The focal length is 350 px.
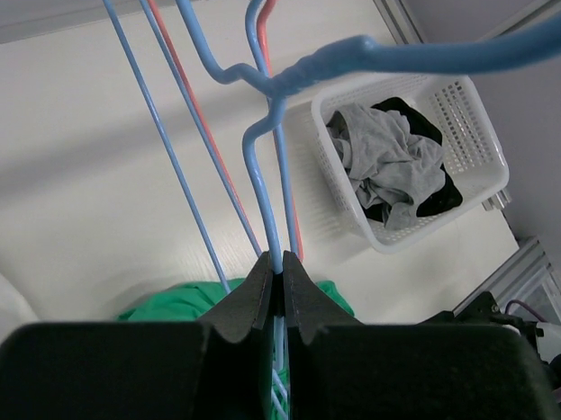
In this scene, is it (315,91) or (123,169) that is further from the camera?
(315,91)

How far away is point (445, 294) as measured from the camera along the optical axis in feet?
2.206

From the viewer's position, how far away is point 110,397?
0.030m

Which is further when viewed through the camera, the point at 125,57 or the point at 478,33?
the point at 478,33

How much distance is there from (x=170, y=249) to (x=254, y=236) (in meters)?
0.124

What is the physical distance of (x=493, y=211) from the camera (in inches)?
29.95

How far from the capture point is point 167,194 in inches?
20.41

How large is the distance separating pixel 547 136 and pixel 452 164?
0.176 m

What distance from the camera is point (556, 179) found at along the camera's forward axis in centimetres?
69.3

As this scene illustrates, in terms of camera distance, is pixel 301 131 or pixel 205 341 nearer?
pixel 205 341

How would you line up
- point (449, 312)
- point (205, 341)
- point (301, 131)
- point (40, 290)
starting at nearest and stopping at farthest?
point (205, 341) → point (40, 290) → point (301, 131) → point (449, 312)

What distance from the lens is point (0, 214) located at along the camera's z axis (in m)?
0.440

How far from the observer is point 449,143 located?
0.701 metres

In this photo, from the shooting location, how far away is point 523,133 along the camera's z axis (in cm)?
70.0

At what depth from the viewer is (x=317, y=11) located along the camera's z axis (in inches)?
26.89

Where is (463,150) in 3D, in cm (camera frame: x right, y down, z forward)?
(35.7, -11.6, 68.5)

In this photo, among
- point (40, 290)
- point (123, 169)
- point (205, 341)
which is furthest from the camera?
point (123, 169)

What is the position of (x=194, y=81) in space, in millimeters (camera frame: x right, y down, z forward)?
(-136, -205, 565)

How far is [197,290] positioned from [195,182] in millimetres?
164

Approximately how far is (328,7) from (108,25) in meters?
0.406

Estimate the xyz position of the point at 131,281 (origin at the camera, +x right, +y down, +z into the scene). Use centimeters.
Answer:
(-20.3, 9.7, 48.1)

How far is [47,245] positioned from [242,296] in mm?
462

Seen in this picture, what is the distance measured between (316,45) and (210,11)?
0.201m
